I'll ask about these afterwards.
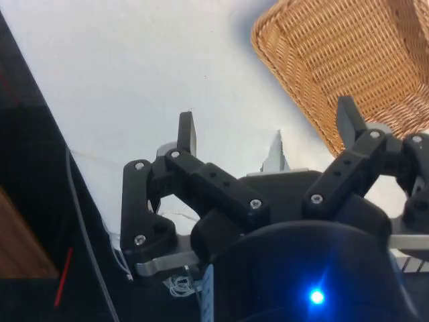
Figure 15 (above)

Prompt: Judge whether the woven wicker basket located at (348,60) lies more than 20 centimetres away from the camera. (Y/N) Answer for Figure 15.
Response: Y

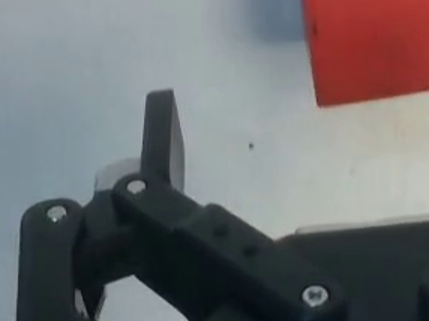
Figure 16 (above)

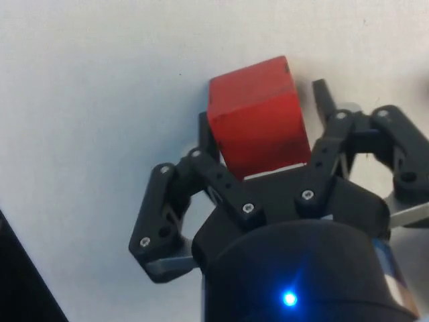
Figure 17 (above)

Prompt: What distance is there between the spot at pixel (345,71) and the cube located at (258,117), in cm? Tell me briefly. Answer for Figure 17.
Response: Roughly 8.1 centimetres.

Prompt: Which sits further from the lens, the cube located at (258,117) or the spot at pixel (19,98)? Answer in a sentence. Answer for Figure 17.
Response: That would be the spot at pixel (19,98).

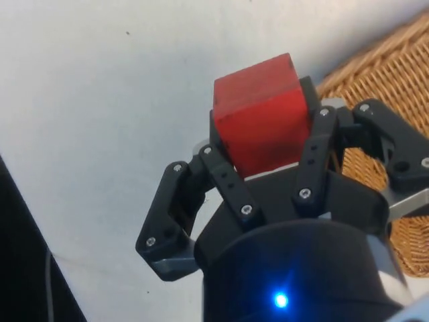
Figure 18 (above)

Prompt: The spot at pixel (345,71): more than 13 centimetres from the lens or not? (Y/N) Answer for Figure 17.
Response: Y

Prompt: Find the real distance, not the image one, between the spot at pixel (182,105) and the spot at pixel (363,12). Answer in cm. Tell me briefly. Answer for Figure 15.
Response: Around 29.2 centimetres.

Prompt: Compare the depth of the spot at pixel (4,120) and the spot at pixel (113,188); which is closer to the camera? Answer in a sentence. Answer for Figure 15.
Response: I'd say the spot at pixel (113,188).

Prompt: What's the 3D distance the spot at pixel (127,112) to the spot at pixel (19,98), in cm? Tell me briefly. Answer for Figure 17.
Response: Roughly 7.2 centimetres in a straight line.

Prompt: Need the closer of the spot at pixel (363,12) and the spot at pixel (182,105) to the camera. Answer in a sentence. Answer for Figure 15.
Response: That would be the spot at pixel (363,12).

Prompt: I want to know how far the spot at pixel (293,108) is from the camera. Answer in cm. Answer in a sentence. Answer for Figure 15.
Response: It's roughly 65.7 centimetres from the lens.

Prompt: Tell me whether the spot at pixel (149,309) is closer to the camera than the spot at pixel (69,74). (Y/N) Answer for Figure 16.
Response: N

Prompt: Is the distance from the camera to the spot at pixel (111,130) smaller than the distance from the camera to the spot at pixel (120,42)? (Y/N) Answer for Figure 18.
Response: N

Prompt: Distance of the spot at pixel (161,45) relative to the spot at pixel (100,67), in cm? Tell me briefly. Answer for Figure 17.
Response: About 4.3 centimetres.

